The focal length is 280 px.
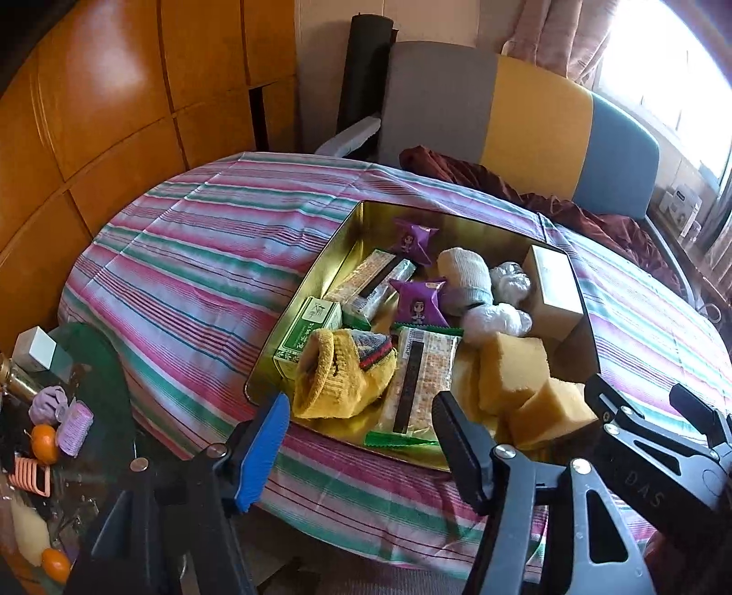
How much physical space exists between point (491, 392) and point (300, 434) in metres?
0.150

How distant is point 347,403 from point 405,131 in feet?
3.233

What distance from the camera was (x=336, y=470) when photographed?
0.614 feet

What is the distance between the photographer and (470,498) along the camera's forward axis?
0.212 feet

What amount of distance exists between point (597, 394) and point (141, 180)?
92.5 centimetres

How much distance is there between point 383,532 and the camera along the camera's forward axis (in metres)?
0.160

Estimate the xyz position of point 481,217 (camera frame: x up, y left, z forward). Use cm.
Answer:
(16.4, -19.4, 40.0)

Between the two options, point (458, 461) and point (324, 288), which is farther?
point (324, 288)

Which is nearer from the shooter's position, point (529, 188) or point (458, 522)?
point (458, 522)

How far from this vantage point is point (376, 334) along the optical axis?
0.673 ft

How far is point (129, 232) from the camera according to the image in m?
0.398

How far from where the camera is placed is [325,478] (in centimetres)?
18.4

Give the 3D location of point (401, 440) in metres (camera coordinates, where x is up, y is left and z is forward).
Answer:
(-0.084, -0.029, 0.181)

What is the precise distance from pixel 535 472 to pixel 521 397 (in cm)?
14.4

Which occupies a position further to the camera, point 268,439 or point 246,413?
point 246,413

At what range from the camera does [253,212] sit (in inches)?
15.93

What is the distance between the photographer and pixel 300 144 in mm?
1203

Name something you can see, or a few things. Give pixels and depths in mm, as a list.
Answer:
- long snack pack (422, 375): 206 mm
- striped tabletop (192, 256): 342 mm
- yellow sock (341, 380): 179 mm
- gold tin (320, 265): 262 mm
